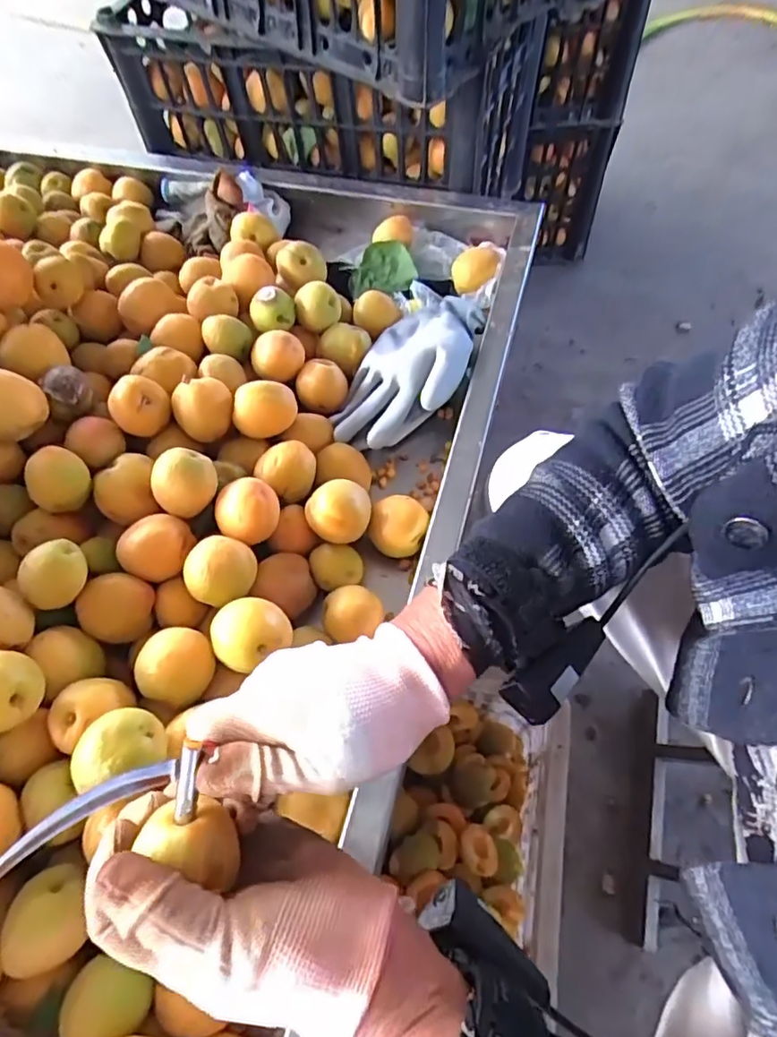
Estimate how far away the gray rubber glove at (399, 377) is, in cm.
55.6
